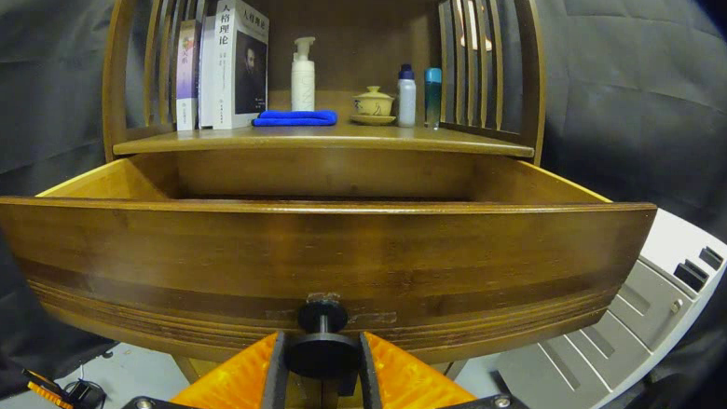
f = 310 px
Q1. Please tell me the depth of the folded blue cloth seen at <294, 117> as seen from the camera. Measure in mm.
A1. 472

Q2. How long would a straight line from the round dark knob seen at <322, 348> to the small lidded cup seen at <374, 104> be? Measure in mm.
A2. 482

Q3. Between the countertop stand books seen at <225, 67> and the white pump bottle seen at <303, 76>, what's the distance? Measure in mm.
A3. 150

